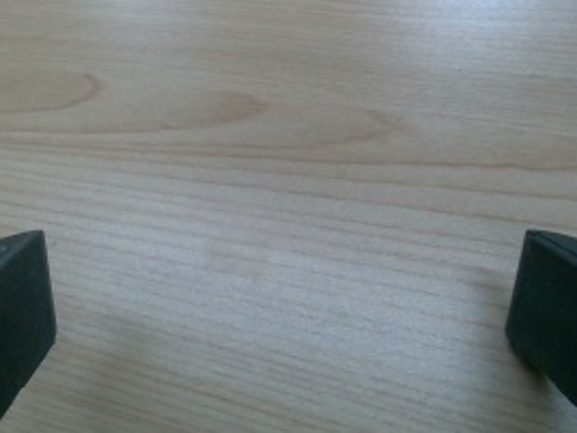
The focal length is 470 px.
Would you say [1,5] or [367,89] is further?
[1,5]

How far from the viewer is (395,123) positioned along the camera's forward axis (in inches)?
4.85

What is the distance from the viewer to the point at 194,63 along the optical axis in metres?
0.136

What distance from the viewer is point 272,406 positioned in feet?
0.318

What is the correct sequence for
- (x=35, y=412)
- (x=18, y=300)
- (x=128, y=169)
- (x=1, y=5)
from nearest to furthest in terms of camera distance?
1. (x=18, y=300)
2. (x=35, y=412)
3. (x=128, y=169)
4. (x=1, y=5)

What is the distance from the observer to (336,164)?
0.119 m

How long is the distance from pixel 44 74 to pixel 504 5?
0.138 metres

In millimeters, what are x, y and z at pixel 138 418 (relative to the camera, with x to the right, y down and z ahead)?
(-32, 43, 97)

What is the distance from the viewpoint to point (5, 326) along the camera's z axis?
6.7cm

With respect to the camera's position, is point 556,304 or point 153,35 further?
point 153,35

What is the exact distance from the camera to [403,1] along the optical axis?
14.1 centimetres

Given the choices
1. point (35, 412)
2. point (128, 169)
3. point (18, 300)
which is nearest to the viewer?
point (18, 300)

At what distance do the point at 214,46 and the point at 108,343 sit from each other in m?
0.090

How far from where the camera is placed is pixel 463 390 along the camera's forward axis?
9.6cm

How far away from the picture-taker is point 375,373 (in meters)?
0.099

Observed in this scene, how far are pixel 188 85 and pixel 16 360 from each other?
89 millimetres

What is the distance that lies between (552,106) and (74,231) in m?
0.124

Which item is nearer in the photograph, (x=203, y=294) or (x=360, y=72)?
(x=203, y=294)

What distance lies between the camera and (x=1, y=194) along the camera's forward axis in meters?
0.122

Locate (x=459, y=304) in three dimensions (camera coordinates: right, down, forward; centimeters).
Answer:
(3.6, 1.9, 10.3)

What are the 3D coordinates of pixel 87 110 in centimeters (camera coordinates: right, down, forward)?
(-5.9, -3.1, 13.2)
